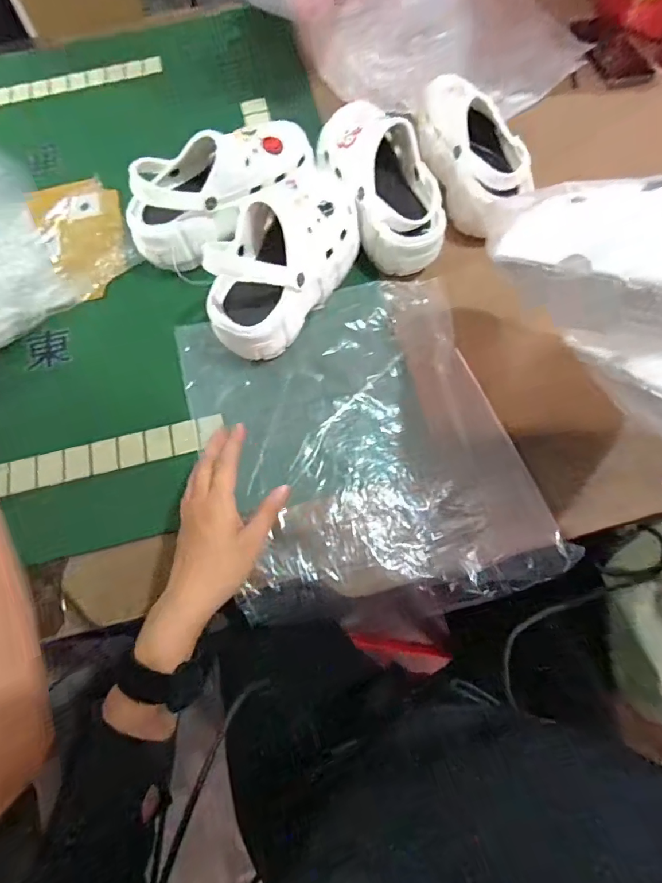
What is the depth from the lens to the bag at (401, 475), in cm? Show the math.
Opposite edges: (342, 288), (427, 615)
Real size across the line of sight: about 38.1 cm
Size in the image = sqrt((427 - 342)^2 + (615 - 288)^2) = 338 px
Focal length: about 460 px
Distance = focal length * real size / size in the image = 460 * 38.1 / 338 = 51.9 cm
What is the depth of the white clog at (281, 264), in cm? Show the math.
Opposite edges: (346, 187), (213, 331)
Real size across the line of sight: about 23.4 cm
Size in the image = sqrt((346 - 213)^2 + (331 - 187)^2) = 196 px
Distance = focal length * real size / size in the image = 460 * 23.4 / 196 = 54.9 cm
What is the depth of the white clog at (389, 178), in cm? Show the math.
Opposite edges: (345, 104), (428, 267)
Real size across the line of sight: about 23.6 cm
Size in the image = sqrt((428 - 345)^2 + (267 - 104)^2) = 183 px
Distance = focal length * real size / size in the image = 460 * 23.6 / 183 = 59.3 cm
